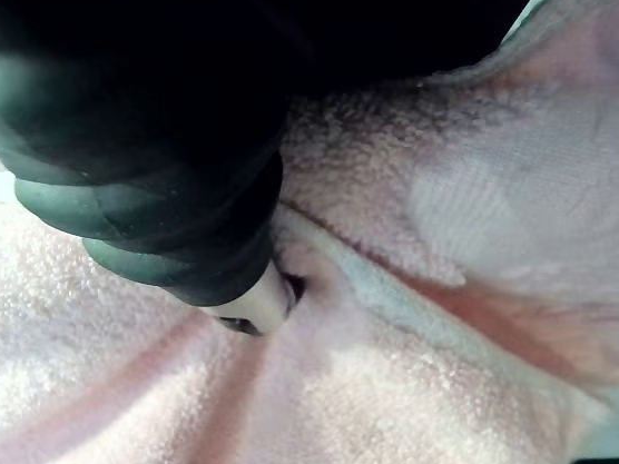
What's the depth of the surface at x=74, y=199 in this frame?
6.5 cm
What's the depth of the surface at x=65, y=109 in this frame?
4.0 cm
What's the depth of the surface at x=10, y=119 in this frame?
4.1 cm
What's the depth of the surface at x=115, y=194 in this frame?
6.3 cm
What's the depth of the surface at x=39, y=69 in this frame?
3.8 cm
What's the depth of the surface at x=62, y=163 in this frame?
5.0 cm
